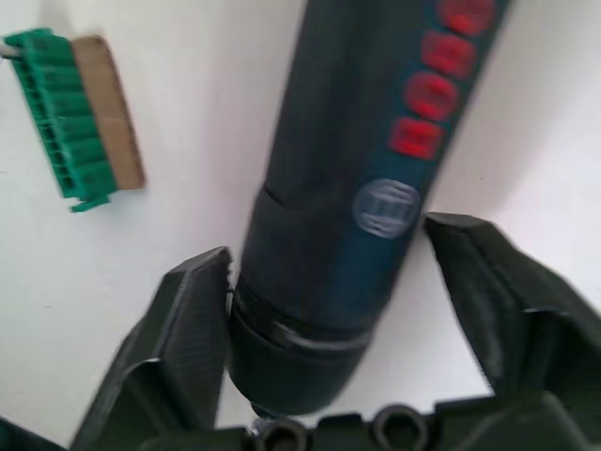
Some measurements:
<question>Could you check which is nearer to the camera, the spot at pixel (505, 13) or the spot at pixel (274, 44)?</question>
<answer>the spot at pixel (505, 13)</answer>
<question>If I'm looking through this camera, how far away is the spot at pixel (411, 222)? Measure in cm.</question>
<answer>approximately 7.2 cm</answer>
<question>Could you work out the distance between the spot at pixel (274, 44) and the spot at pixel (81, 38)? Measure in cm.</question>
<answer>approximately 5.1 cm</answer>
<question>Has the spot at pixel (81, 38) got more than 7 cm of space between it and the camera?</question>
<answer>yes</answer>
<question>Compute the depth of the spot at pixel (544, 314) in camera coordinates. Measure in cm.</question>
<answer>approximately 6.0 cm</answer>
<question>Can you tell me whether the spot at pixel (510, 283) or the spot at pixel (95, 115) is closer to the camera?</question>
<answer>the spot at pixel (510, 283)</answer>
